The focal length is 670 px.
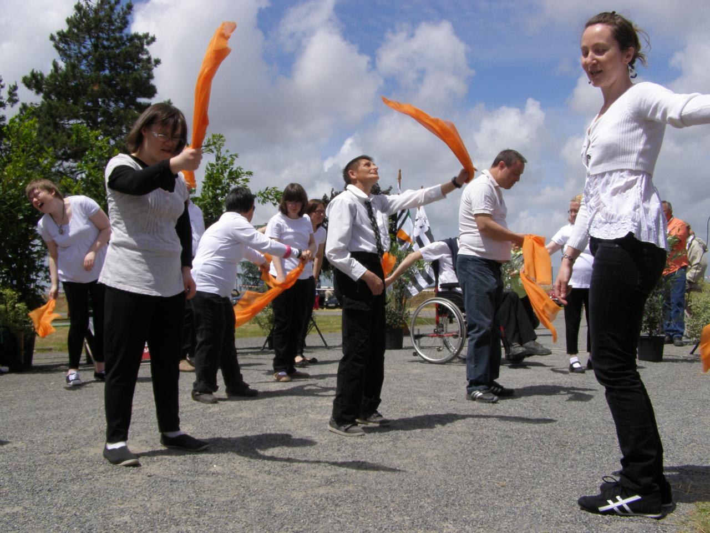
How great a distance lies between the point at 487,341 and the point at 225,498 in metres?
3.29

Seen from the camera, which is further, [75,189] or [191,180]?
[75,189]

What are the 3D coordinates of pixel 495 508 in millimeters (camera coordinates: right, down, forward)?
(647, 1112, 3088)

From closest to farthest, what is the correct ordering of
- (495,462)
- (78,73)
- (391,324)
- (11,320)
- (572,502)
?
1. (572,502)
2. (495,462)
3. (11,320)
4. (391,324)
5. (78,73)

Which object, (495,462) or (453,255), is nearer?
(495,462)

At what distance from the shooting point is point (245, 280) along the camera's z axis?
1758 inches

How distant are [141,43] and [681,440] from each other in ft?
136

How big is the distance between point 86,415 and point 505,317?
5.49 m

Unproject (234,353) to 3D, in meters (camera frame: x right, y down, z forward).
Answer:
(-1.14, 0.83, 6.38)

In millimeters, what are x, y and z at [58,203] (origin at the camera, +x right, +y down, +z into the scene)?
(-3136, -666, 7098)

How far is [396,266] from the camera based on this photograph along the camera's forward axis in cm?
1177

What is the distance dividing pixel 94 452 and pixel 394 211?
9.28 feet

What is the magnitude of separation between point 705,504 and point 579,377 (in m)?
4.62

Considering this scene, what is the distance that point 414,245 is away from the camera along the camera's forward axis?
1336 centimetres

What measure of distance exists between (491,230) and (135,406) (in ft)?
11.3

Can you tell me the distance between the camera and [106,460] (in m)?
3.97

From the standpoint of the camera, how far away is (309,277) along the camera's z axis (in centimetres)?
770

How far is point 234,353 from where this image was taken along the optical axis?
636cm

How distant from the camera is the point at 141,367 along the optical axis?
9.06m

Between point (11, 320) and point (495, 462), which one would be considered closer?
point (495, 462)

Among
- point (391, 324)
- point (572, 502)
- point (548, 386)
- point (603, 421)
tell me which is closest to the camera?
point (572, 502)

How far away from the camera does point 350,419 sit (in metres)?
4.69

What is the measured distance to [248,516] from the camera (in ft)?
9.84
